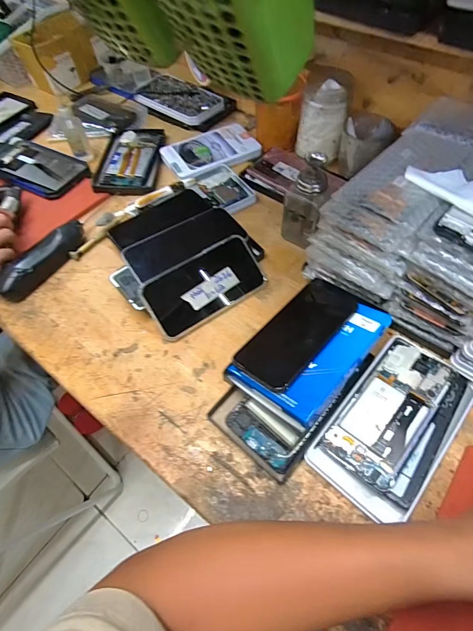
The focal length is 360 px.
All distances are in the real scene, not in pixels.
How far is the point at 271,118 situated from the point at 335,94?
0.13 meters

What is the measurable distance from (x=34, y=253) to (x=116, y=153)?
0.24 meters

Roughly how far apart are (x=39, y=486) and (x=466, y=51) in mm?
1221

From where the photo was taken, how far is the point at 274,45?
0.726ft

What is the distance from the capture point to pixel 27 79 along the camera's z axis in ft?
2.45

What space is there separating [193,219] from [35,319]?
24.4cm

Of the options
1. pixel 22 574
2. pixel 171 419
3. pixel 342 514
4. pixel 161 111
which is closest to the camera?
pixel 342 514

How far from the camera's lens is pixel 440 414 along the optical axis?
370mm

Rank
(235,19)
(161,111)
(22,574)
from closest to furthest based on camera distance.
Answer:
(235,19)
(161,111)
(22,574)

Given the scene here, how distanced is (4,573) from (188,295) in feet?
3.03

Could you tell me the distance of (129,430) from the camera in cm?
37.6

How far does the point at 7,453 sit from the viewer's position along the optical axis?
1.951ft

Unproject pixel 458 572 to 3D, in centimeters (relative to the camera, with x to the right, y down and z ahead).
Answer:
(14.0, 16.3, 22.6)

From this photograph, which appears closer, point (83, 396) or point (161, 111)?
point (83, 396)

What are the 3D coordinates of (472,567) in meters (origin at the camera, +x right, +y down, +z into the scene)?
(0.148, 0.158, 0.223)

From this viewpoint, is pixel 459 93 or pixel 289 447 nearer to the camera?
pixel 289 447

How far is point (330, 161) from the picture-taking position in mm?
575

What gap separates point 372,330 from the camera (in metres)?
0.37

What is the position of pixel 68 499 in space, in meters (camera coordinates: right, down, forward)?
(-0.450, 0.492, 0.954)

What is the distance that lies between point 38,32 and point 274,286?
2.217 ft

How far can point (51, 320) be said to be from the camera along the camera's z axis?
1.493 feet

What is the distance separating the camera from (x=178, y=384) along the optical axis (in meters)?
0.40

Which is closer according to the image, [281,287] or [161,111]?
[281,287]
